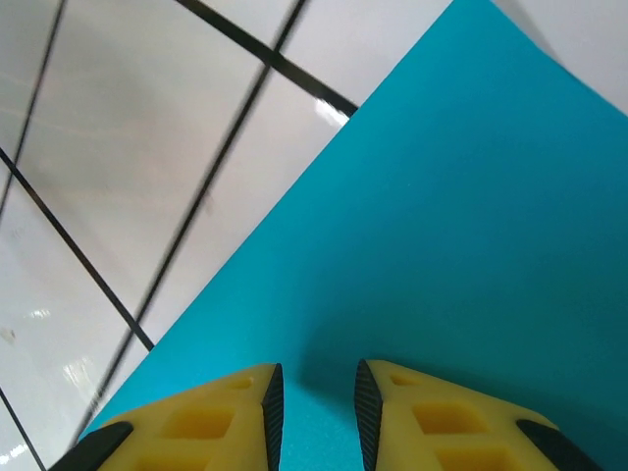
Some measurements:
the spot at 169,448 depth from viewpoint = 58 mm
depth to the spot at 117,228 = 137 mm
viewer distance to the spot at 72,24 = 143 mm
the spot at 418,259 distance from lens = 83 mm
